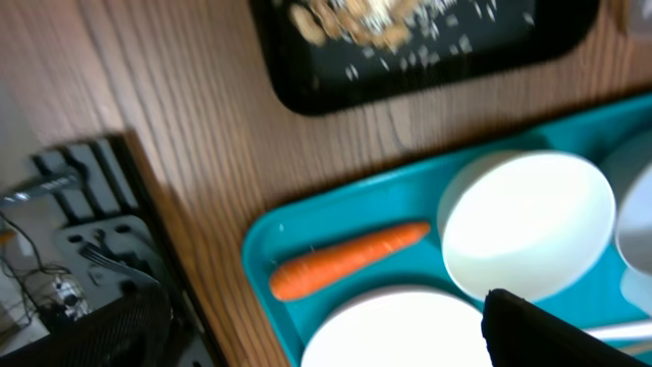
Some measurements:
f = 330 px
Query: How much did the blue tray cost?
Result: I can't tell the tray's price from a photo.
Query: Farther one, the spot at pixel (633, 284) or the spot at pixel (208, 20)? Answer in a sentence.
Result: Between the spot at pixel (208, 20) and the spot at pixel (633, 284), the one that lies farther from the camera is the spot at pixel (633, 284).
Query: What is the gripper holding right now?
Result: Nothing that I can see.
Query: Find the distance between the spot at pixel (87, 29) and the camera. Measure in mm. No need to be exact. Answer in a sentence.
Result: From the viewpoint of this photo, the spot at pixel (87, 29) is 207 mm away.
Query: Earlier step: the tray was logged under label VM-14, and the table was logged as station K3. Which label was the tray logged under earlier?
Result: The tray was logged under label VM-14.
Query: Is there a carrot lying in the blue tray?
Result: Yes, an orange carrot is lying in the blue tray.
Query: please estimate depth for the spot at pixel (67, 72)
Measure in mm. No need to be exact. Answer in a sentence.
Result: The distance from the camera to the spot at pixel (67, 72) is 216 mm.
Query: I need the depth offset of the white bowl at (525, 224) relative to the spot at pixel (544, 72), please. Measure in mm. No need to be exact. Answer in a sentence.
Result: The range offset of the white bowl at (525, 224) beyond the spot at pixel (544, 72) is 40 mm.
